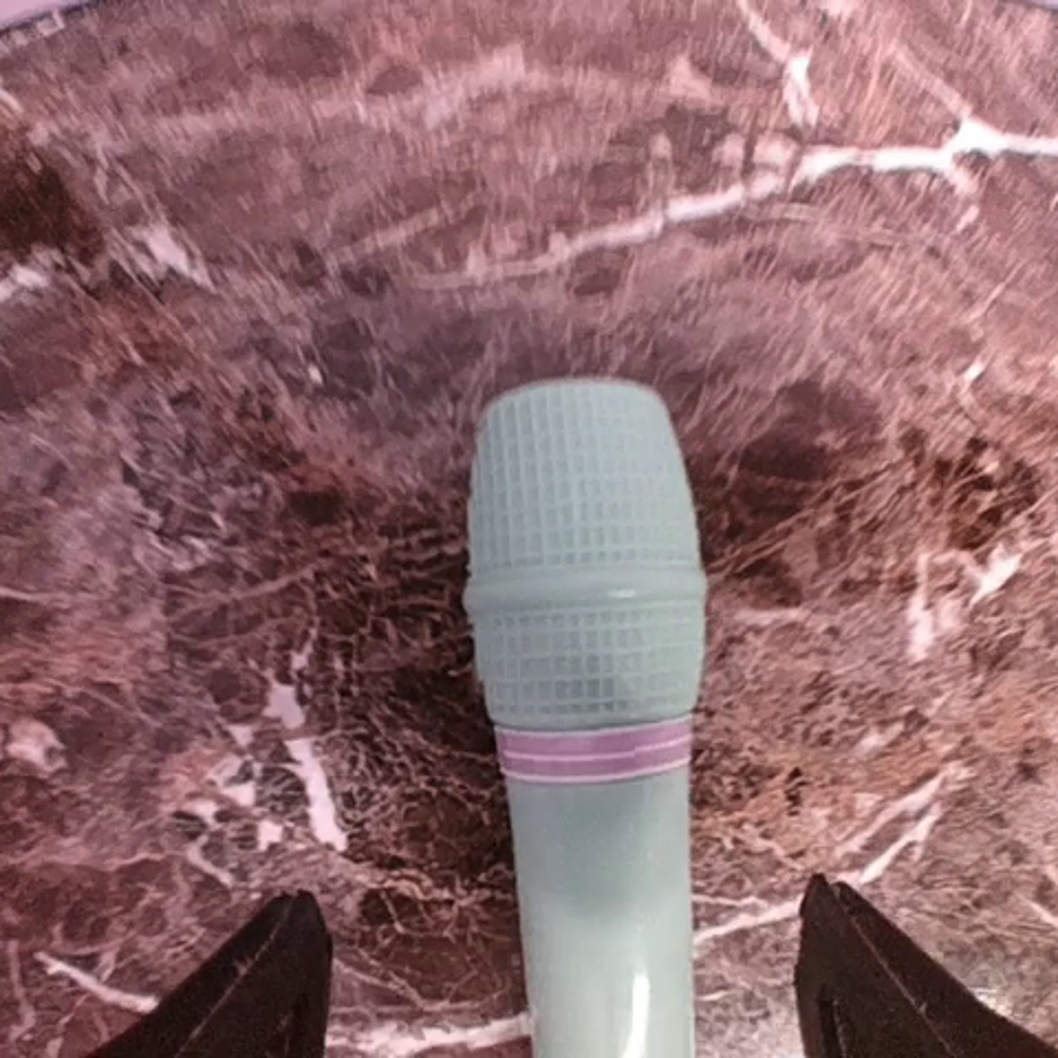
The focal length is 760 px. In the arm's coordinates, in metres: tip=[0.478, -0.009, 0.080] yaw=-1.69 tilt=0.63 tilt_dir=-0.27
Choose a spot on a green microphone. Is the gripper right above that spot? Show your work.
Green microphone: at (587, 594)
Spot straight below the gripper: (542, 875)
Offset right in the picture ≈ 0.007 m
Offset up in the picture ≈ 0.049 m
Picture right, in the arm's axes = (cos(yaw), sin(yaw)) = (cos(-1.69), sin(-1.69)) = (-0.119, -0.993)
Picture up, in the arm's axes = (-sin(yaw), cos(yaw)) = (0.993, -0.119)
Move = offset right × picture right + offset up × picture up = 0.007 × (-0.119, -0.993) + 0.049 × (0.993, -0.119) = (0.048, -0.013) m
New position = tip + move = (0.478, -0.009) + (0.048, -0.013) = (0.526, -0.022) m
Length of the move = √(0.048² + (-0.013)²) = 0.050 m
Lined up (within 0.02 m)? 0.050 ≥ 0.02, so no
